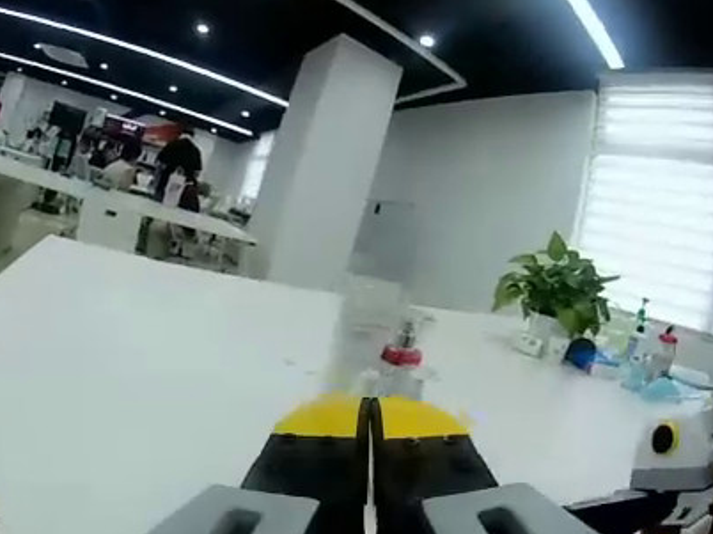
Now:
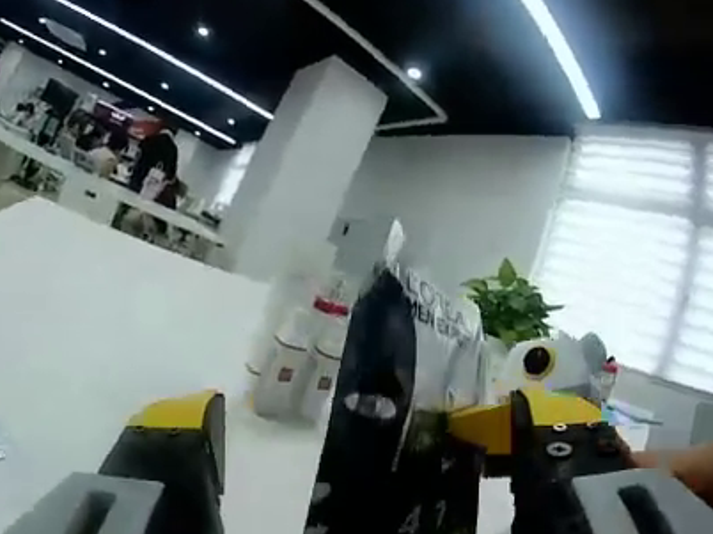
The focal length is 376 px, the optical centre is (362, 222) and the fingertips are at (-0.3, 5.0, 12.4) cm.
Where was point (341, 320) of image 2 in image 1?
[414, 371]
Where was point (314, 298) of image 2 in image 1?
[382, 350]
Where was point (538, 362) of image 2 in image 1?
[665, 439]
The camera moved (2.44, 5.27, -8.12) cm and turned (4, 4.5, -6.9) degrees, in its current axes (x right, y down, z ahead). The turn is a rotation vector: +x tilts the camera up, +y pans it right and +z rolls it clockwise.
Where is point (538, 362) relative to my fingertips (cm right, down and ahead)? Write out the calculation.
Match in image 1: (665, 439)
Lens distortion: too large to triangulate
Estimated depth: about 24.3 cm
Right of the camera: about 13.0 cm
Down from the camera: about 10.4 cm
From the fingertips = (right, down, depth) - fingertips = (13.0, 10.4, 24.3) - (-0.3, 5.0, 12.4) = (13.3, 5.4, 11.9) cm
Would the fingertips close on that exact spot? no
